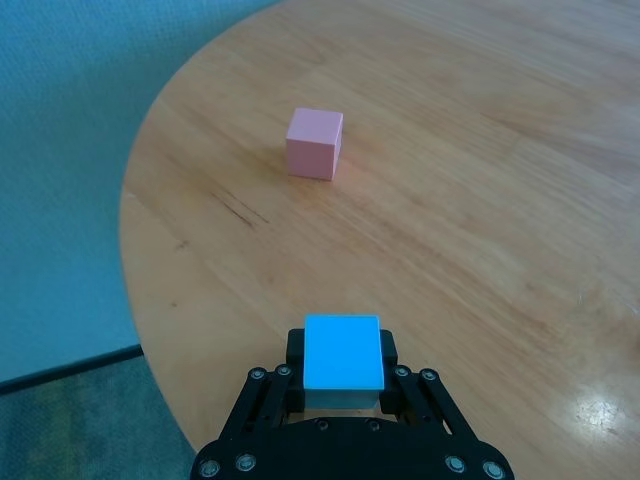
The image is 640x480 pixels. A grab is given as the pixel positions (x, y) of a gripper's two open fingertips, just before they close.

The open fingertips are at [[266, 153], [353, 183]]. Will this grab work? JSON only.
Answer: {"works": true}

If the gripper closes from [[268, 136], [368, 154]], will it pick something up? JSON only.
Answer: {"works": true}

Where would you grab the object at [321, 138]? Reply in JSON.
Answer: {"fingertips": [[275, 148], [354, 160]]}

